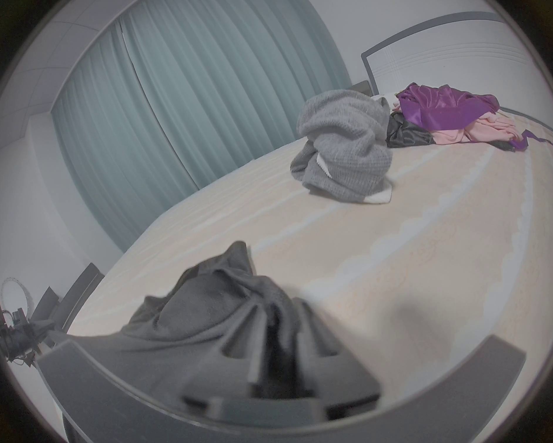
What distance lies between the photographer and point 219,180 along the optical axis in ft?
2.887

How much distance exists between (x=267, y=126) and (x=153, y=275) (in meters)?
1.288

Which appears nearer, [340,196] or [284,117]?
[340,196]

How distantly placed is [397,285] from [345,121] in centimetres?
16.5

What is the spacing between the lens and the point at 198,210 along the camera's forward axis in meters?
0.446

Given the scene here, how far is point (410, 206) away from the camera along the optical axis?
0.351 ft

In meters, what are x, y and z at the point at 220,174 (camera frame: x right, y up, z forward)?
(-0.499, 0.422, 1.291)

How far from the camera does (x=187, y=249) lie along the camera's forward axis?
23.3 centimetres

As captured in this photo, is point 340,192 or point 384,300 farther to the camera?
point 340,192

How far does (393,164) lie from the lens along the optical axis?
177mm

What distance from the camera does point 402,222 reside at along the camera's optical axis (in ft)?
0.326

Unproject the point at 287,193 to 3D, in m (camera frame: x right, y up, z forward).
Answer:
(0.017, 0.043, 0.237)

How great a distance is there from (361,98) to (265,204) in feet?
0.814

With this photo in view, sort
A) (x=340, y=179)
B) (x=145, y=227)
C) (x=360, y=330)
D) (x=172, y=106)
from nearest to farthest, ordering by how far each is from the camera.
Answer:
(x=360, y=330) → (x=340, y=179) → (x=172, y=106) → (x=145, y=227)

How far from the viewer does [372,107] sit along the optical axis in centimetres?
19.3

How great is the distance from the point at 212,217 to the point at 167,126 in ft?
4.411

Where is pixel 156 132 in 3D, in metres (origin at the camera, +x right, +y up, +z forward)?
(-1.067, 0.794, 1.012)

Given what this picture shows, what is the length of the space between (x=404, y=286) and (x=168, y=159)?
163.2 centimetres

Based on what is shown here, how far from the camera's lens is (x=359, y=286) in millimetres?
80

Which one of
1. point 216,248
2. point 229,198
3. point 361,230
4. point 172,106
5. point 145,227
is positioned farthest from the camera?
point 145,227

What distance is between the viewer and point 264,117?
3.615 feet

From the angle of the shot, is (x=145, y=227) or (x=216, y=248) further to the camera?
(x=145, y=227)

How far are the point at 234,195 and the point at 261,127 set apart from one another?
1046 millimetres
